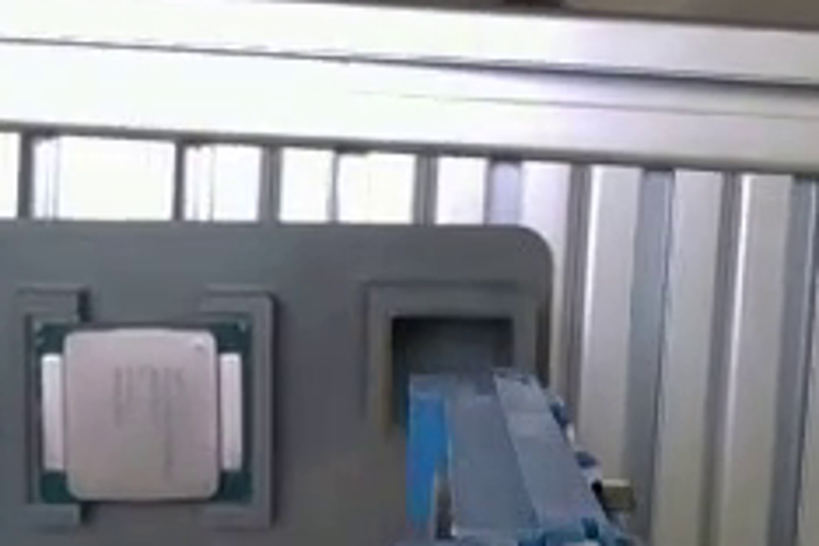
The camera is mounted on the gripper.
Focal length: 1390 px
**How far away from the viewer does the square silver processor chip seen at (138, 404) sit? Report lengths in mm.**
340 mm

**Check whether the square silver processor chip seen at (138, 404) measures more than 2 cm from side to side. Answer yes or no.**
Yes

